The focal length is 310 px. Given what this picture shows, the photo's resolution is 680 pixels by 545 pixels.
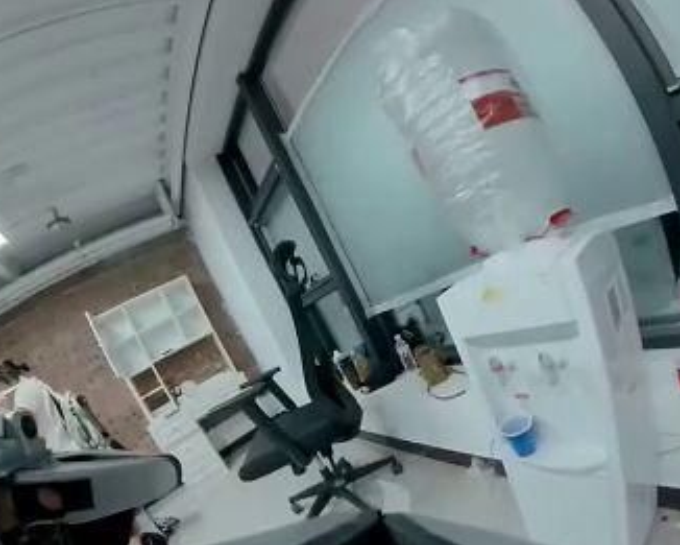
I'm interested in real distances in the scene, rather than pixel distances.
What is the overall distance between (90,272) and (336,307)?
281.0 cm

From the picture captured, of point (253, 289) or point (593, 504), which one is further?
point (253, 289)

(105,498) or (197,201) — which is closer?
(105,498)

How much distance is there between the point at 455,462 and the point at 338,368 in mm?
986

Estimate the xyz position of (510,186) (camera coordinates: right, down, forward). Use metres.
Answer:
(0.280, -0.156, 0.501)

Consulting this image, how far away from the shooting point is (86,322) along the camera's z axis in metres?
2.94

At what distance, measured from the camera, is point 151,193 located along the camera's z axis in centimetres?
331.7

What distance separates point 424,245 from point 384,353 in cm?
79.6

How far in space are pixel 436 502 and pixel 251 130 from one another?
111.00 inches

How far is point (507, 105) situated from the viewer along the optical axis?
0.50 metres

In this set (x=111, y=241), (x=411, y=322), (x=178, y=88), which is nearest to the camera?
(x=411, y=322)

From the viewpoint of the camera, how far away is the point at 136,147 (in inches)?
102.90

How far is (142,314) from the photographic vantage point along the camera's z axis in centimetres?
306.0

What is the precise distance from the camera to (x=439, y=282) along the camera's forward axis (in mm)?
1485

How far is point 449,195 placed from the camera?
59.3 centimetres

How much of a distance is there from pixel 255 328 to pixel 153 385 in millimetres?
1258

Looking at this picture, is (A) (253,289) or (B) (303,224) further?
(A) (253,289)

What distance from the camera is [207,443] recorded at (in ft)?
8.34

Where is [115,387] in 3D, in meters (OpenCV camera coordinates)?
(-2.394, 1.062, 2.844)

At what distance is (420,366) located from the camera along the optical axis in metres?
1.42

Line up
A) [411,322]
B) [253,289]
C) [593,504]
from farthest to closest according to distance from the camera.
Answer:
1. [253,289]
2. [411,322]
3. [593,504]

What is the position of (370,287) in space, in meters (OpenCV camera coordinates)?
(0.185, 0.086, 1.953)

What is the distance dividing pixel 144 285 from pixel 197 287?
580mm
